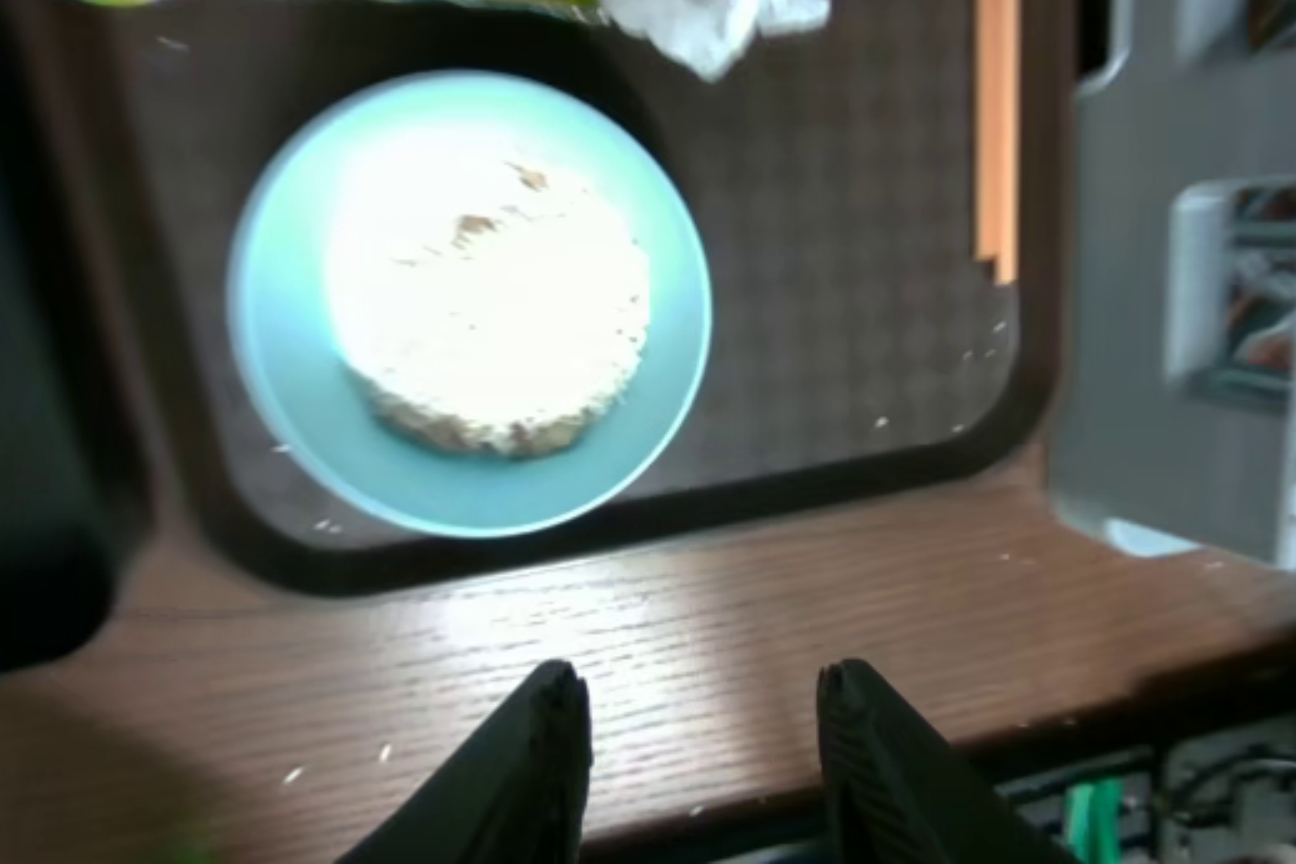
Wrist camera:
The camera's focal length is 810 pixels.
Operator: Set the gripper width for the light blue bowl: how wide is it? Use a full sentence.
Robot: The span of the light blue bowl from edge to edge is 12.1 cm.
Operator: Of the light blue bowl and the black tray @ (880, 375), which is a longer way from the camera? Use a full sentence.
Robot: Between the light blue bowl and the black tray @ (880, 375), the greater distance from the camera belongs to the black tray.
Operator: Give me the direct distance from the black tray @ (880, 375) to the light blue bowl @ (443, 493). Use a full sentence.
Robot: The segment joining the black tray @ (880, 375) and the light blue bowl @ (443, 493) has a length of 15.4 cm.
